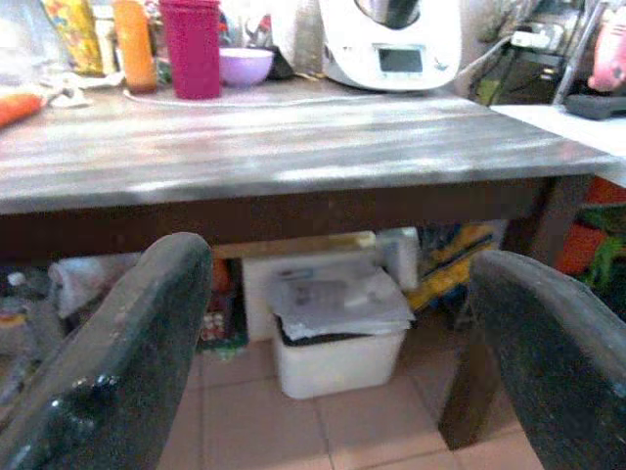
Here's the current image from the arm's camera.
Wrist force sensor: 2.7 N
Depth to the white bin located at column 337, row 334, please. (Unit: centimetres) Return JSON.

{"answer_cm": 88.5}

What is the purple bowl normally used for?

Holding food

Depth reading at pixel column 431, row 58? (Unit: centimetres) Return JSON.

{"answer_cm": 80.3}

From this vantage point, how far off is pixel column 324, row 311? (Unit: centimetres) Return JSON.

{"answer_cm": 90.1}

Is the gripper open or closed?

The gripper is open.

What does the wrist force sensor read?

2.7 N

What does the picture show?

A cluttered table with a pink cup, a purple bowl and a white kitchen appliance on it, and a white container on the tiled floor underneath, seen between two dark gripper fingers.

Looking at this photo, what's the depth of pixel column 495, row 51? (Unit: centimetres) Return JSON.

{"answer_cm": 96.6}

